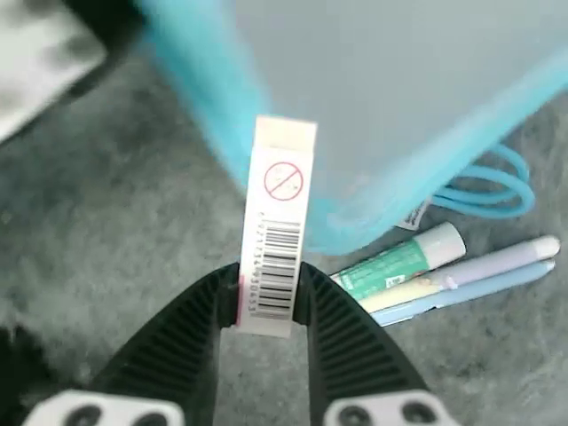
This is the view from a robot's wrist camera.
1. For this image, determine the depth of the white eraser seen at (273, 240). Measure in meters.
0.116 m
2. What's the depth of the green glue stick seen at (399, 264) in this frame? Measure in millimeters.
225 mm
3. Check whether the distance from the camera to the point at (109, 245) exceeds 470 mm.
no
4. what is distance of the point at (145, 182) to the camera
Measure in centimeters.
22.4 cm
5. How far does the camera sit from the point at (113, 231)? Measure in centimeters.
23.1 cm
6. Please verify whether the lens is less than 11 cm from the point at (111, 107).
no
